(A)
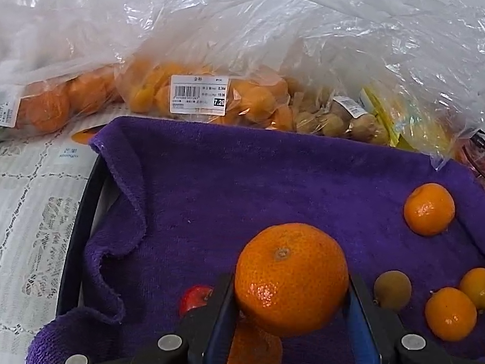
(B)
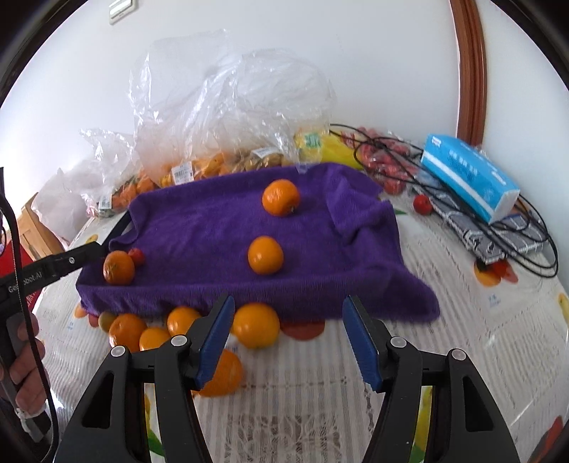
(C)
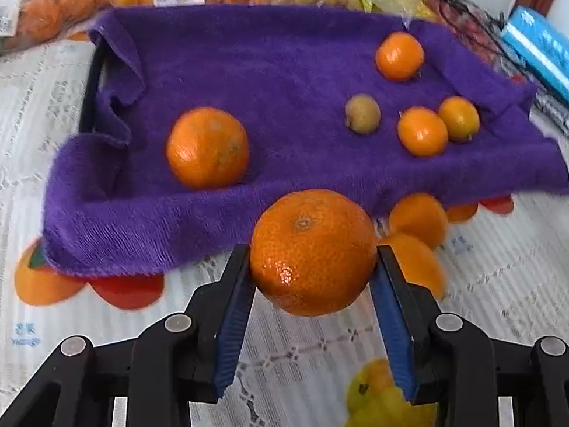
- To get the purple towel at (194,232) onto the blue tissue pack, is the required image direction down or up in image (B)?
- up
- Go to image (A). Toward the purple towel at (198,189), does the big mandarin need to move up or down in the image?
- up
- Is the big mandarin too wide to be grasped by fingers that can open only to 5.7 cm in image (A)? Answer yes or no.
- no
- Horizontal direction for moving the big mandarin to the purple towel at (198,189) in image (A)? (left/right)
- left
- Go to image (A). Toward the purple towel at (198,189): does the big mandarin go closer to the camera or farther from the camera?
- farther
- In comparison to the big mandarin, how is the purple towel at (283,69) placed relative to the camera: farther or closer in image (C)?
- farther
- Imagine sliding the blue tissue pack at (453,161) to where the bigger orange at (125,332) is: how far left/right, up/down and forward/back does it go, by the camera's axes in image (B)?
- left by 36.6 cm, down by 18.7 cm, back by 9.4 cm
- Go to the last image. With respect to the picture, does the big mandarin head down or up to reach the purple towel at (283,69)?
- up
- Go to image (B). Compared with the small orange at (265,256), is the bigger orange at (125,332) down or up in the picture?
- down
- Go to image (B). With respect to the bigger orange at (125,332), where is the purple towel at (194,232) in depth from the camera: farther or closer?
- farther
